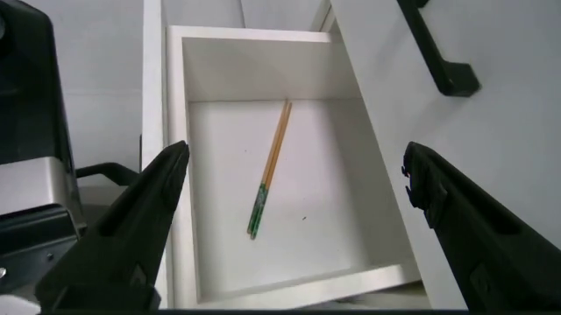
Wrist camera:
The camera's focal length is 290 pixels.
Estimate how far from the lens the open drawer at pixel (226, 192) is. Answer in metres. 0.418 metres or so.
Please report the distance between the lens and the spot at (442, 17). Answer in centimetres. About 20.5 centimetres.
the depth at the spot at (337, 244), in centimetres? I'd estimate 41.3 centimetres.
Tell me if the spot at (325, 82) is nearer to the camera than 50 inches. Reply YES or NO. YES
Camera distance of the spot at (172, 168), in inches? The depth is 4.0 inches.
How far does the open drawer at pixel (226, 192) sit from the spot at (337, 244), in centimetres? Just about 17.7 centimetres.
